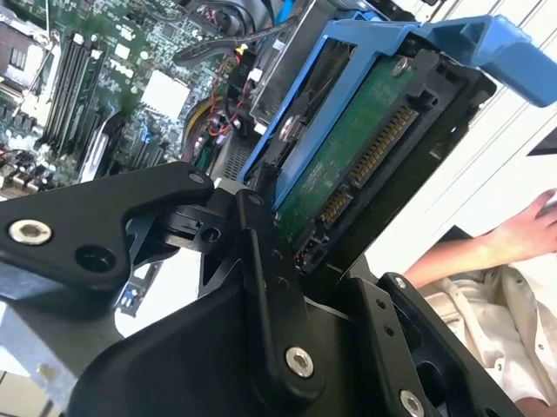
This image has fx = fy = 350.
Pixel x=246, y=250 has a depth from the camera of 9.1cm.
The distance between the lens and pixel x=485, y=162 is 46.4cm.
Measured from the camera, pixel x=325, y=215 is 10.8cm away.
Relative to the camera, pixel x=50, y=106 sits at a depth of 40.7cm.
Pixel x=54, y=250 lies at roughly 6.4cm from the camera.
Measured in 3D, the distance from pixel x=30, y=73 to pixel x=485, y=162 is 57.6cm.
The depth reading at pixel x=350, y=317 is 9.7cm.
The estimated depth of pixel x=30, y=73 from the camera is 38.9cm.
